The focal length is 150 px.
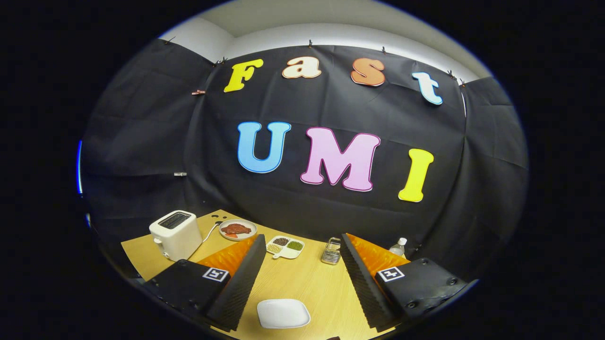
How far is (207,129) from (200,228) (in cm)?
73.0

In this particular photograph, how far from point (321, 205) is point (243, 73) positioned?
41.62 inches

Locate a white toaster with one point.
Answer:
(176, 233)

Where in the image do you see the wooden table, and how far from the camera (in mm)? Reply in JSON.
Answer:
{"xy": [302, 283], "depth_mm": 399}

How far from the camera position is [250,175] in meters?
0.810

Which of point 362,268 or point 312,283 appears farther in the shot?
point 312,283

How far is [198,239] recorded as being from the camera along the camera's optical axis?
0.470 meters

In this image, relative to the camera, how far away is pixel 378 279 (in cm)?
6.4

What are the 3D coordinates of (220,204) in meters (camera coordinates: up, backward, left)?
(-0.218, -0.922, 0.591)

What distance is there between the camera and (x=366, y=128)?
0.640 m

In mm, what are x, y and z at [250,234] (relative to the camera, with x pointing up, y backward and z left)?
(-322, -658, 269)

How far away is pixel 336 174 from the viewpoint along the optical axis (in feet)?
2.296

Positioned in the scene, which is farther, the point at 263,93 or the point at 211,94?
the point at 211,94

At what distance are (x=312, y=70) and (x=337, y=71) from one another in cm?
13.3

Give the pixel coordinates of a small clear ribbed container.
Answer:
(332,251)

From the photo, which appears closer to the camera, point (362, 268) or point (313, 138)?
point (362, 268)

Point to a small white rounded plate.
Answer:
[282,313]

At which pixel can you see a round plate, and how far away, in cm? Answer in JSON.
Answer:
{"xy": [238, 230], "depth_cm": 65.9}

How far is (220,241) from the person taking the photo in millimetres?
557

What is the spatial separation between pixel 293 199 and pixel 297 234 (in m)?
0.232

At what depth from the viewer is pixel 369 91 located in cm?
60.8

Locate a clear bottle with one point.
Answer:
(398, 247)

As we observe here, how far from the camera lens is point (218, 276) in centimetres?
6.0
